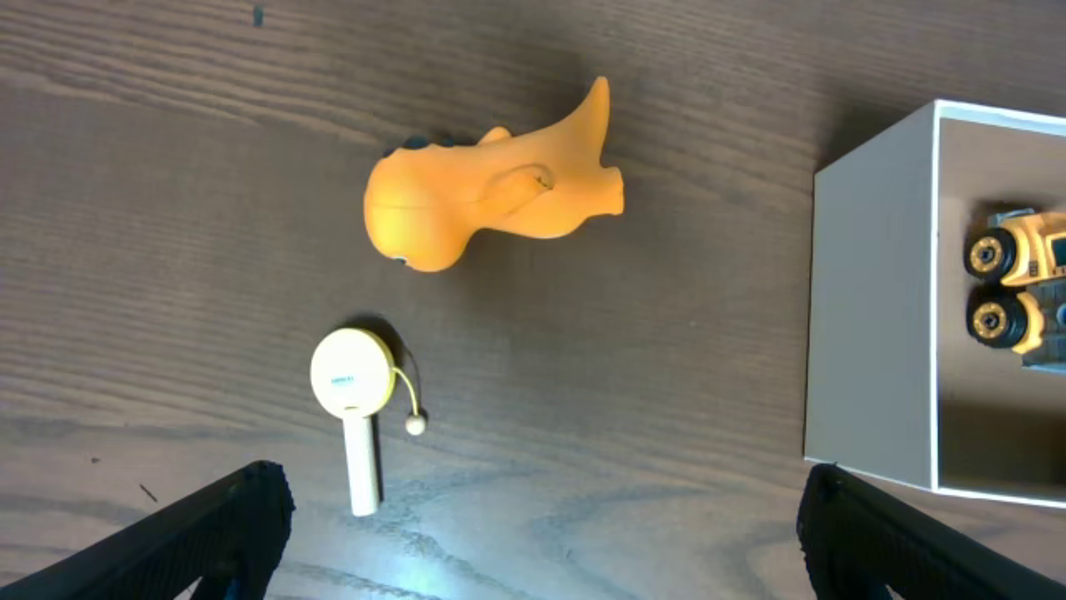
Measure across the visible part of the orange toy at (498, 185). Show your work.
Physical size ≈ 13.1 cm
Edges: (368, 232), (601, 149)
Size in the image = √((601 - 368)² + (232 - 149)²) = 247 px
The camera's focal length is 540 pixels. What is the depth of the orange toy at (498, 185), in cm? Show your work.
Distance from the camera = focal length · physical size / size in the image = 540 · 13.1 / 247 = 28.6 cm
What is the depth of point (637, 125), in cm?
35.3
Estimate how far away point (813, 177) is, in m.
0.359
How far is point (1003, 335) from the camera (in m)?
0.320
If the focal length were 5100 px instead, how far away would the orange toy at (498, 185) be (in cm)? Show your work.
Distance from the camera = focal length · physical size / size in the image = 5100 · 13.1 / 247 = 270.5 cm
